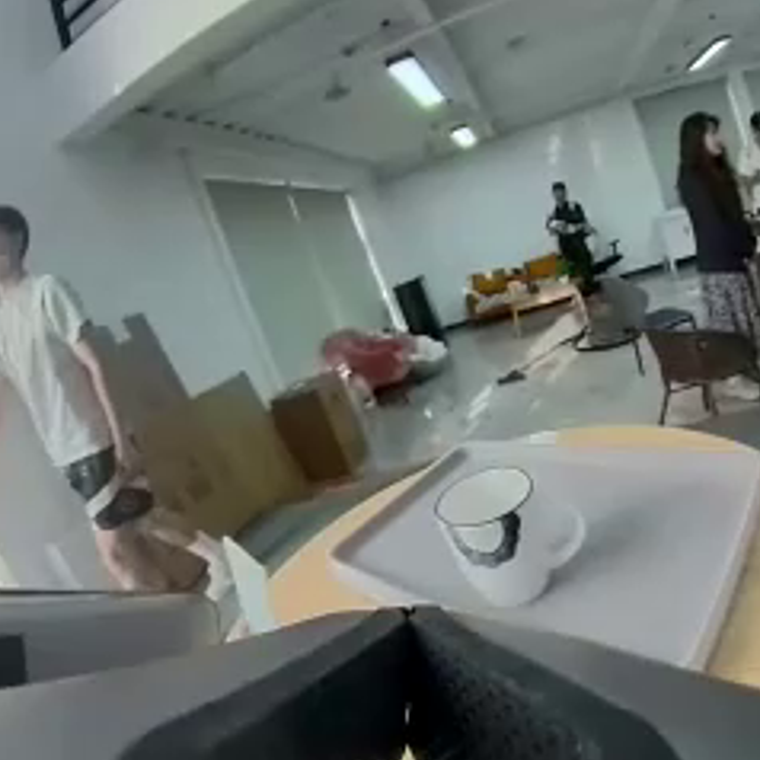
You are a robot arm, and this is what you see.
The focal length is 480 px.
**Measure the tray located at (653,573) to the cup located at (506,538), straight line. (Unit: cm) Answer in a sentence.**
Measured in 3D, the distance from the tray located at (653,573) to the cup located at (506,538) is 12.5cm.

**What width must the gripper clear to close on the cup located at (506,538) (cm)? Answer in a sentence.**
The real width of the cup located at (506,538) is roughly 10.4cm.

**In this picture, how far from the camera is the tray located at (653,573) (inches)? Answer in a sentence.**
The distance between the lens and the tray located at (653,573) is 13.0in.

